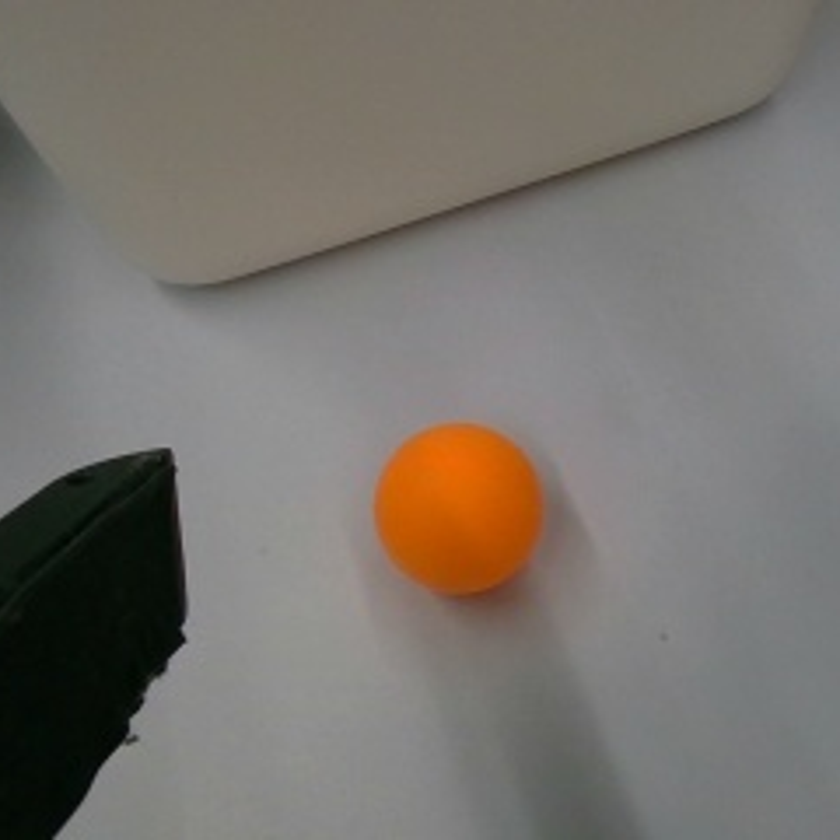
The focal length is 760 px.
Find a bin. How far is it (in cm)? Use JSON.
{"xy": [379, 103], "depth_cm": 20.4}
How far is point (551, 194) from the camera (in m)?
0.260
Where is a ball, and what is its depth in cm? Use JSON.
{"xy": [456, 505], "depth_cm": 16.7}
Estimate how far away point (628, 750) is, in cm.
17.2
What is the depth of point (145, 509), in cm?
6.9
